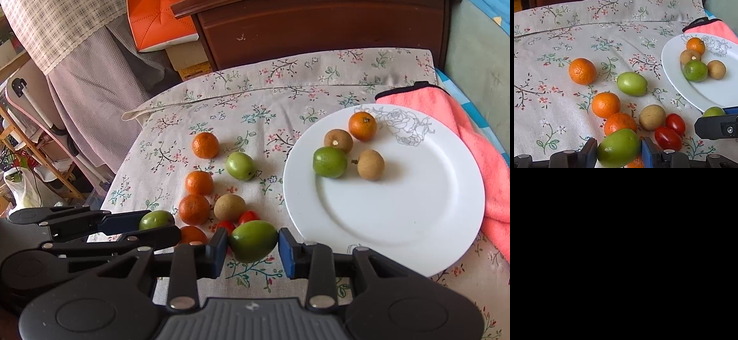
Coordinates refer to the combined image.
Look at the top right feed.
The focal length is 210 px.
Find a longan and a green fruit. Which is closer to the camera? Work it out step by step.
Longan: at (652, 117), depth ≈ 20.8 cm
Green fruit: at (618, 148), depth ≈ 13.7 cm
Depths: 13.7 < 20.8
Closer to the camera: green fruit
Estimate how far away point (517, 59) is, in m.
0.271
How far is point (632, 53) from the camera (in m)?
0.309
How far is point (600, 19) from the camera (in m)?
0.369
